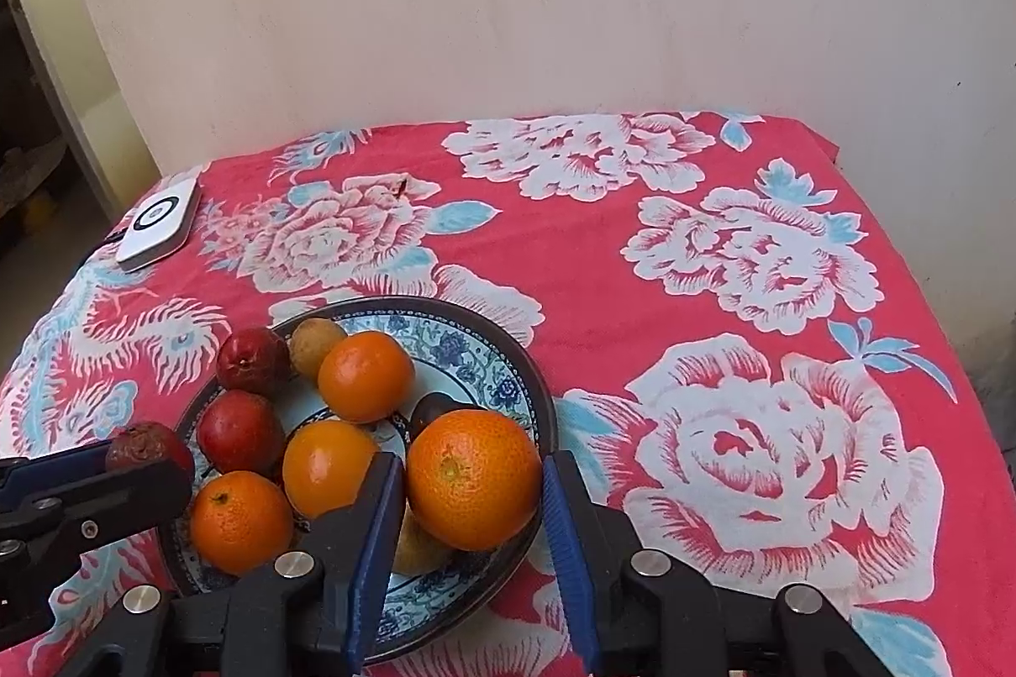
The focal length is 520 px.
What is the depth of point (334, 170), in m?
0.34
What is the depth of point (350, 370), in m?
0.17
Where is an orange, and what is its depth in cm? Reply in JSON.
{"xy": [473, 480], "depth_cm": 10.9}
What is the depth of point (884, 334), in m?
0.17
